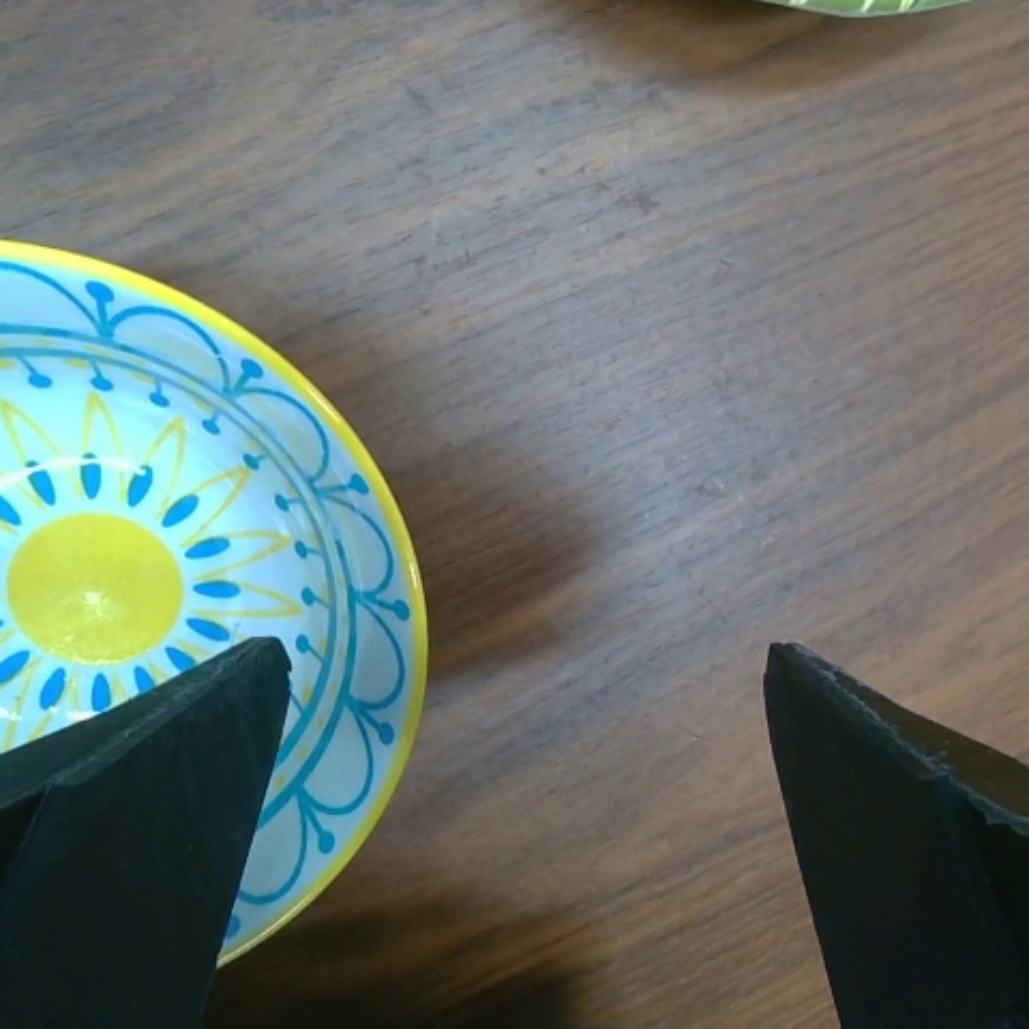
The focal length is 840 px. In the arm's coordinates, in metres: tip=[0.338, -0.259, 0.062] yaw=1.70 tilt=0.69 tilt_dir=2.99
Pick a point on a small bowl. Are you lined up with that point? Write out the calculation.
Small bowl: at (116, 491)
Going straight down, the gripper lands at: (486, 591)
Error right in the picture ≈ -0.073 m
Error up in the picture ≈ 0.027 m
Picture right, in the arm's axes = (cos(yaw), sin(yaw)) = (cos(1.70), sin(1.70)) = (-0.129, 0.992)
Picture up, in the arm's axes = (-sin(yaw), cos(yaw)) = (-0.992, -0.129)
Move = error right × picture right + error up × picture up = -0.073 × (-0.129, 0.992) + 0.027 × (-0.992, -0.129) = (-0.017, -0.076) m
New position = tip + move = (0.338, -0.259) + (-0.017, -0.076) = (0.321, -0.335) m
Distance to move = √((-0.017)² + (-0.076)²) = 0.078 m
Lined up (within 0.02 m)? 0.078 ≥ 0.02, so no
